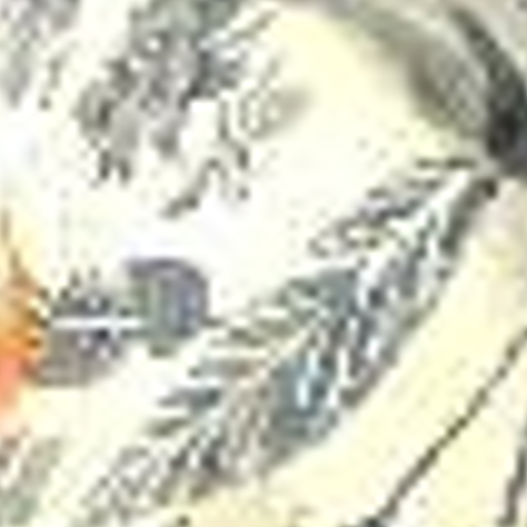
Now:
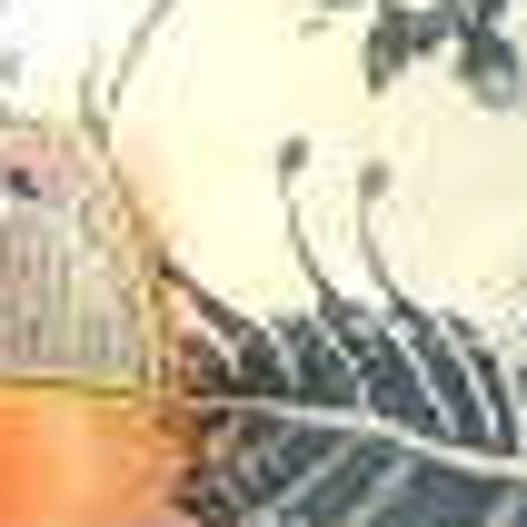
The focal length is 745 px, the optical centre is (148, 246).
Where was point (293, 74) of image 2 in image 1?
[73, 186]
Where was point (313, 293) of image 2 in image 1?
[69, 277]
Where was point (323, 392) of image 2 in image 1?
[68, 315]
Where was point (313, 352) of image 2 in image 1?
[67, 301]
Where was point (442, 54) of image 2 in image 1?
[115, 173]
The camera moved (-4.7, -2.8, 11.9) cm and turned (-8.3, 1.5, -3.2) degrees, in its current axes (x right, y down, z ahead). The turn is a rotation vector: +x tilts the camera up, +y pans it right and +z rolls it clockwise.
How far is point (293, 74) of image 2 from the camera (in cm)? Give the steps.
In image 1: (73, 186)
Lens distortion: small
Corrected for the turn = (73, 186) rotated by (8.3, -1.5, 3.2) degrees = (58, 70)
Shift in x = 58 − 293 = -235 px
Pixels from centre = 58 − 148 = -90 px
Depth = (focal length × move right − pixels from centre × move ahead) ÷ shift = (745 × (-4.7) − (-90) × 11.9) ÷ (-235) = (-3501.5 − (-1071)) ÷ (-235) = -2430.5 ÷ (-235) = 10.3 cm
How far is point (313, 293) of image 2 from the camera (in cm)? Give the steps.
In image 1: (69, 277)
Lens distortion: small
Corrected for the turn = (69, 277) rotated by (8.3, -1.5, 3.2) degrees = (50, 164)
Shift in x = 50 − 313 = -263 px
Pixels from centre = 50 − 148 = -98 px
Depth = (focal length × move right − pixels from centre × move ahead) ÷ shift = (745 × (-4.7) − (-98) × 11.9) ÷ (-263) = (-3501.5 − (-1166.2)) ÷ (-263) = -2335.3 ÷ (-263) = 8.9 cm
